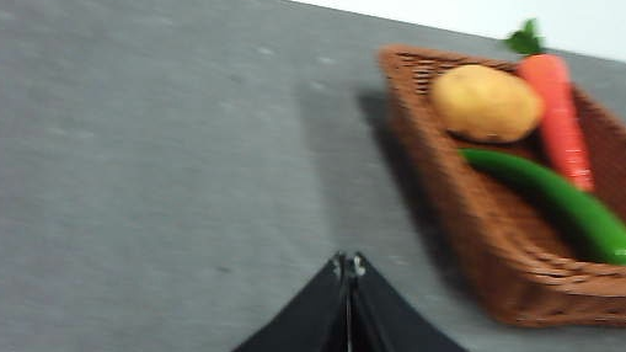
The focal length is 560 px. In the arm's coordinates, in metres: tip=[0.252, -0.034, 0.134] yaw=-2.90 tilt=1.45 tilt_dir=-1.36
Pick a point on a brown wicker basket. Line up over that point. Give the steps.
Brown wicker basket: at (529, 277)
Going straight down, the gripper lands: below the image
Error right in the image ~ 0.104 m
Error up in the image ~ 0.101 m
Image right, in the arm's axes = (cos(yaw), sin(yaw)) = (cos(-2.90), sin(-2.90)) = (-0.971, -0.239)
Image up, in the arm's axes = (-sin(yaw), cos(yaw)) = (0.239, -0.971)
Move = error right * image right + error up * image up = 0.104 * (-0.971, -0.239) + 0.101 * (0.239, -0.971) = (-0.077, -0.123) m
Target = tip + move = (0.252, -0.034) + (-0.077, -0.123) = (0.175, -0.157) m
Distance to move = sqrt((-0.077)**2 + (-0.123)**2) = 0.145 m
Lined up already (within 0.02 m)? 0.145 >= 0.02, so no
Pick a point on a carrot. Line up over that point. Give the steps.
Carrot: at (542, 70)
Going straight down, the gripper lands: below the image
Error right in the image ~ 0.183 m
Error up in the image ~ 0.362 m
Image right, in the arm's axes = (cos(yaw), sin(yaw)) = (cos(-2.90), sin(-2.90)) = (-0.971, -0.239)
Image up, in the arm's axes = (-sin(yaw), cos(yaw)) = (0.239, -0.971)
Move = error right * image right + error up * image up = 0.183 * (-0.971, -0.239) + 0.362 * (0.239, -0.971) = (-0.091, -0.395) m
Target = tip + move = (0.252, -0.034) + (-0.091, -0.395) = (0.161, -0.429) m
Distance to move = sqrt((-0.091)**2 + (-0.395)**2) = 0.405 m
Lined up already (within 0.02 m)? 0.405 >= 0.02, so no
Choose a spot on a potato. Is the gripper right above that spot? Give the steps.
Potato: at (485, 105)
Going straight down, the gripper lands: below the image
Error right in the image ~ 0.128 m
Error up in the image ~ 0.309 m
Image right, in the arm's axes = (cos(yaw), sin(yaw)) = (cos(-2.90), sin(-2.90)) = (-0.971, -0.239)
Image up, in the arm's axes = (-sin(yaw), cos(yaw)) = (0.239, -0.971)
Move = error right * image right + error up * image up = 0.128 * (-0.971, -0.239) + 0.309 * (0.239, -0.971) = (-0.050, -0.331) m
Target = tip + move = (0.252, -0.034) + (-0.050, -0.331) = (0.202, -0.365) m
Distance to move = sqrt((-0.050)**2 + (-0.331)**2) = 0.335 m
Lined up (within 0.02 m)? 0.335 >= 0.02, so no
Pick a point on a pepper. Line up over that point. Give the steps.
Pepper: at (605, 238)
Going straight down, the gripper lands: below the image
Error right in the image ~ 0.179 m
Error up in the image ~ 0.172 m
Image right, in the arm's axes = (cos(yaw), sin(yaw)) = (cos(-2.90), sin(-2.90)) = (-0.971, -0.239)
Image up, in the arm's axes = (-sin(yaw), cos(yaw)) = (0.239, -0.971)
Move = error right * image right + error up * image up = 0.179 * (-0.971, -0.239) + 0.172 * (0.239, -0.971) = (-0.133, -0.210) m
Target = tip + move = (0.252, -0.034) + (-0.133, -0.210) = (0.119, -0.244) m
Distance to move = sqrt((-0.133)**2 + (-0.210)**2) = 0.249 m
Lined up already (within 0.02 m)? 0.249 >= 0.02, so no
